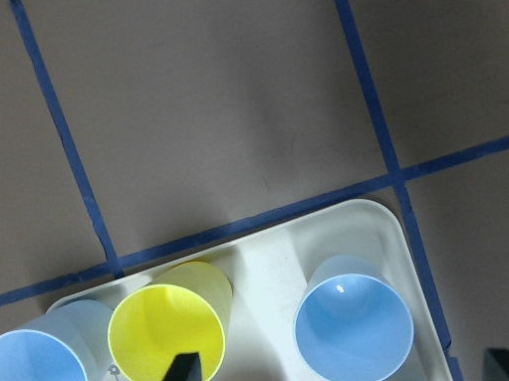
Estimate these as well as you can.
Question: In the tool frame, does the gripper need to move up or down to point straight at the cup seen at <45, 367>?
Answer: Down

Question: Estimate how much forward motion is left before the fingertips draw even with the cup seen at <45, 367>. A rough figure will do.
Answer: Roughly 15 cm

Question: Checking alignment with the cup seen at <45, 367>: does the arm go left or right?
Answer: Left

